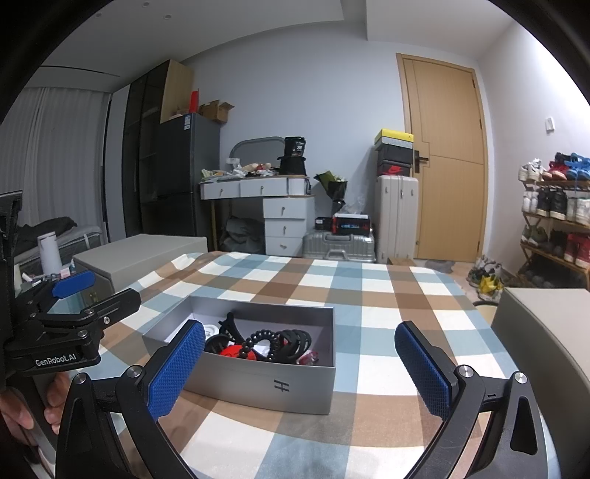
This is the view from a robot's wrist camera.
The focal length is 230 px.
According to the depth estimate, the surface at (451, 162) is 5 ft from the camera.
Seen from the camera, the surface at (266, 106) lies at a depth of 6 ft.
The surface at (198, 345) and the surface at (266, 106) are 8 ft apart.
